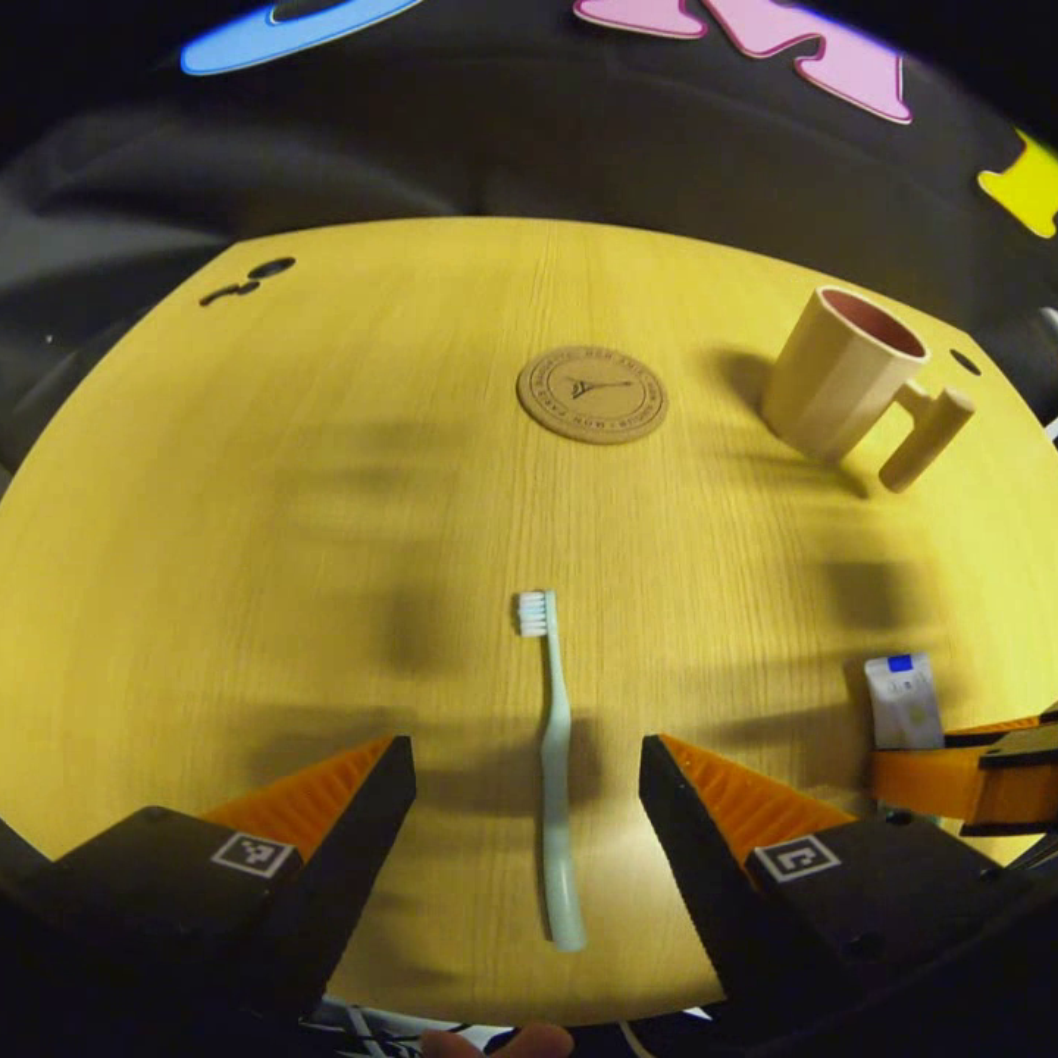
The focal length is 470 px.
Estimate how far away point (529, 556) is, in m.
0.22
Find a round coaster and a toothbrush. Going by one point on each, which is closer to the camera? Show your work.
Round coaster: pixel (588, 391), depth ≈ 26.8 cm
Toothbrush: pixel (537, 612), depth ≈ 20.0 cm
Depths: 20.0 < 26.8
Answer: toothbrush
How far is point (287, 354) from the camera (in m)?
0.28
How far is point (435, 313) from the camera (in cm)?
30.5
